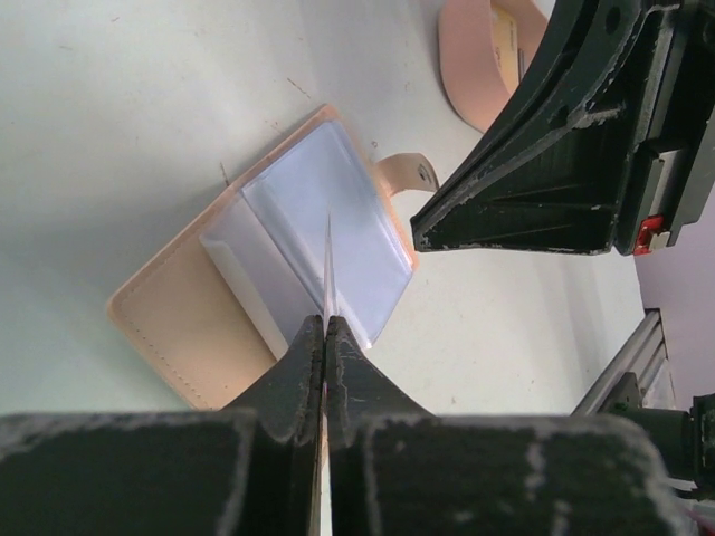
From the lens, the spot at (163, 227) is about 0.171 metres away.
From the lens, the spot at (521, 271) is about 0.396 metres away.
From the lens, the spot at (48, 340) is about 0.139 metres away.
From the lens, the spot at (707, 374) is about 0.712 metres away.
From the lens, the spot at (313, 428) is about 0.068 metres away.
